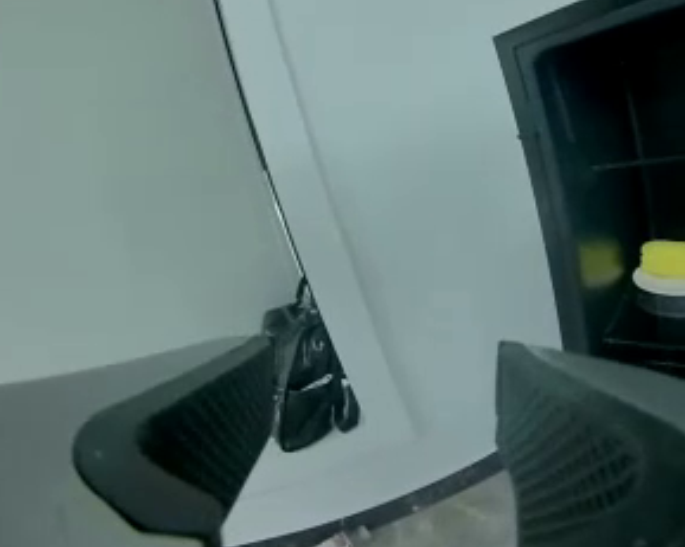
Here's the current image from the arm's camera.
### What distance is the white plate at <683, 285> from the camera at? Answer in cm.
37.0 centimetres

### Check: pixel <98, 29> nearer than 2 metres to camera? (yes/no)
yes

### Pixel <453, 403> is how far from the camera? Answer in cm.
87.7 centimetres

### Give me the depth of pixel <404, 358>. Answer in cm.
82.5 centimetres

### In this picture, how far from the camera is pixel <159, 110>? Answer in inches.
33.6 inches

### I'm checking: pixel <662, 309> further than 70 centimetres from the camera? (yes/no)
no

